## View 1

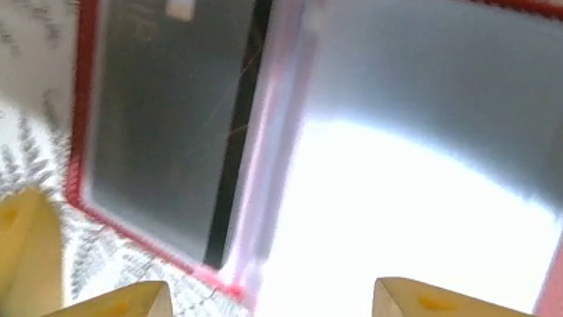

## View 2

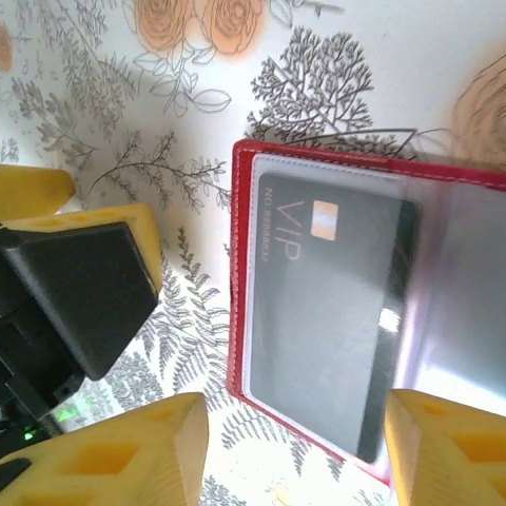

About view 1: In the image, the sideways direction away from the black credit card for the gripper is right.
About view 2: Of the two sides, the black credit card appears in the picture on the right.
